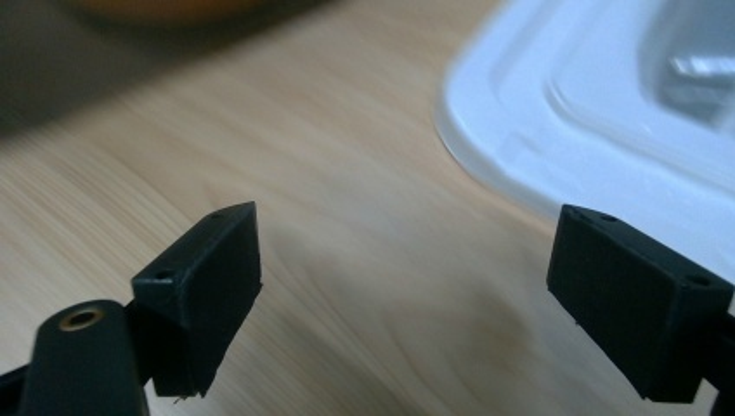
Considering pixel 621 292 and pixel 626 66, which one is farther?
pixel 626 66

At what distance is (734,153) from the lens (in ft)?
0.416

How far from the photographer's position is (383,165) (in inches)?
5.44

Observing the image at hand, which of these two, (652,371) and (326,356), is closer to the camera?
(652,371)

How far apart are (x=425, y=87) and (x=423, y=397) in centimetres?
11.8

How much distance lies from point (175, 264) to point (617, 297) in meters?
0.080

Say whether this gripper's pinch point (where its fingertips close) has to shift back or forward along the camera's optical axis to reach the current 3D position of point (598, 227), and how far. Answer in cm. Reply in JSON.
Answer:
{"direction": "back", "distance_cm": 3.5}

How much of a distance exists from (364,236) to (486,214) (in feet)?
0.138

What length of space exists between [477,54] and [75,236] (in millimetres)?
164

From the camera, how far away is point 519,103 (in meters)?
0.144

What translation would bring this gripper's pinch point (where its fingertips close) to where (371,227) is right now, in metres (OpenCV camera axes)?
(-0.007, 0.000, 0.013)

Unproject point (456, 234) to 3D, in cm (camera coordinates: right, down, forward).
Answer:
(2.9, 0.9, 12.4)

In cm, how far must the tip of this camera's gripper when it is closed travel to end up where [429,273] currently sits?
1.8

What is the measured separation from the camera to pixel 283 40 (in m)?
0.176

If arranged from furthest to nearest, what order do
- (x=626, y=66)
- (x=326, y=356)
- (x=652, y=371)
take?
(x=626, y=66) → (x=326, y=356) → (x=652, y=371)

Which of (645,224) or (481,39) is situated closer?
(645,224)

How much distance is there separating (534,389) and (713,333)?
5.0 centimetres

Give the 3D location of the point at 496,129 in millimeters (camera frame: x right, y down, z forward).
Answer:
(46, -28, 134)

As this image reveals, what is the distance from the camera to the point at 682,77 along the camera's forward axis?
0.135 meters

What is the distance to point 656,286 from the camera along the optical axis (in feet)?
0.209

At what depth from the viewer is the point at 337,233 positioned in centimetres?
12.4

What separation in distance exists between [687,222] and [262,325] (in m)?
0.135

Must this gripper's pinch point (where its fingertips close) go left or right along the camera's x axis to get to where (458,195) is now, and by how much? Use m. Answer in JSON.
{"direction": "right", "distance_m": 0.023}

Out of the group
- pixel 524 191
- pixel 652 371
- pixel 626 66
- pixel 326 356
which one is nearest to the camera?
pixel 652 371

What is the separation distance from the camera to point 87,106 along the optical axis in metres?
0.155

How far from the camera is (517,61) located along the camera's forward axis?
158 millimetres

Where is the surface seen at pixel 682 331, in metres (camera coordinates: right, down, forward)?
(0.052, 0.020, 0.061)
